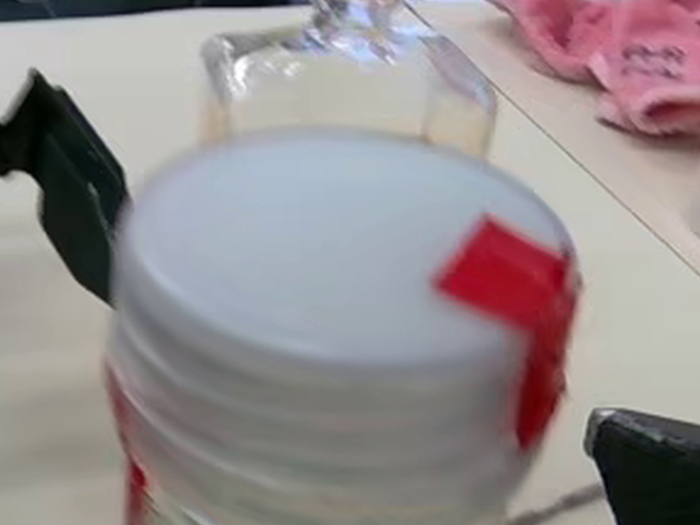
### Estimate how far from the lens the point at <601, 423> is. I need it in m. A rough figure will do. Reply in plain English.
The camera is separated from the point at <601, 423> by 0.10m.

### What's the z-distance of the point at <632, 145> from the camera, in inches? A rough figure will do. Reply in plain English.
The point at <632, 145> appears at a camera distance of 22in.

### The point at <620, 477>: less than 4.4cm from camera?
No

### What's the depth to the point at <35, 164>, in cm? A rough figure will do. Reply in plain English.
The point at <35, 164> sits 24cm from the camera.

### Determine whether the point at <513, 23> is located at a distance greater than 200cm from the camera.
No

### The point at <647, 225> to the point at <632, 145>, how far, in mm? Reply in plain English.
distance from the point at <647, 225> to the point at <632, 145> is roughly 83mm

